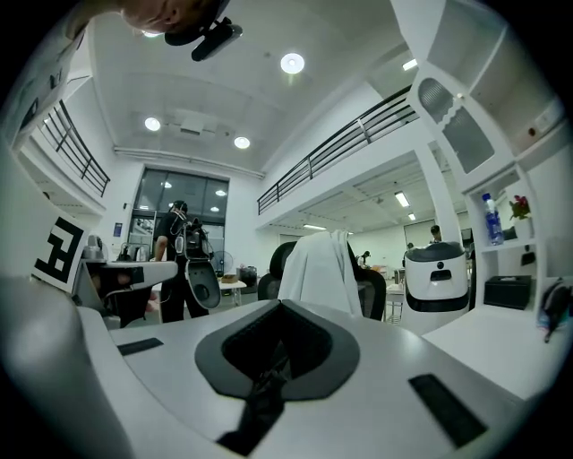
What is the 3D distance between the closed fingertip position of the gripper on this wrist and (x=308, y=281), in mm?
337

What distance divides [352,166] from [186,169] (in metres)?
4.66

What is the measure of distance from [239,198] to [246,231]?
48.05 inches

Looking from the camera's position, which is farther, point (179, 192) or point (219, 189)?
point (219, 189)

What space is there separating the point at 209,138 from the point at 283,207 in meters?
3.19

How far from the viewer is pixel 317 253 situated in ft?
1.46

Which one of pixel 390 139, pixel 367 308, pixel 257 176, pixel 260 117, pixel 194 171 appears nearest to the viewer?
pixel 367 308

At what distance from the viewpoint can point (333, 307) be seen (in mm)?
348

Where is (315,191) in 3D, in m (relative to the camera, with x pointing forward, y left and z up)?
(2.793, -0.679, 0.879)

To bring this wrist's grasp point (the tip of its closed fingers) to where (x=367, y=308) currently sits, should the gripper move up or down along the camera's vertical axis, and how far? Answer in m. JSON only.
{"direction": "down", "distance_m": 0.208}

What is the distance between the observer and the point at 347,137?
234.2 centimetres

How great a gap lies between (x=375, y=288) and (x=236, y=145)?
467.5cm

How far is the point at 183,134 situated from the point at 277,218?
3.85 m

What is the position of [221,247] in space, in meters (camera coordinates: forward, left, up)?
(4.149, 2.032, -0.508)

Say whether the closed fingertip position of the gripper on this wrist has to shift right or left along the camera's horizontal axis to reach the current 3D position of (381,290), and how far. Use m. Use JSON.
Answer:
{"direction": "right", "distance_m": 0.337}

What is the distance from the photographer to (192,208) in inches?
149.94

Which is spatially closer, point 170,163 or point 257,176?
point 170,163

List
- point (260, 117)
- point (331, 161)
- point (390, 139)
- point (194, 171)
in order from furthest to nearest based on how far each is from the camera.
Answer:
point (194, 171), point (260, 117), point (331, 161), point (390, 139)

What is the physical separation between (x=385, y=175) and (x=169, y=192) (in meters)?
5.80

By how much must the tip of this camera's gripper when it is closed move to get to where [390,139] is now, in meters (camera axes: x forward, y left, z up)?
(1.415, -1.664, 1.495)

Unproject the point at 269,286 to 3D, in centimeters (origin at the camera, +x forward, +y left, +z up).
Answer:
(55.8, 6.5, -23.4)

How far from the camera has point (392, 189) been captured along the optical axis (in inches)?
106.91

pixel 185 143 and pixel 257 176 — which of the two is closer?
pixel 185 143

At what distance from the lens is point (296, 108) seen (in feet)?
9.64

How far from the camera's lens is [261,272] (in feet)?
15.73

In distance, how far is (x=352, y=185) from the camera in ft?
7.70

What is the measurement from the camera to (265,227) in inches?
193.84
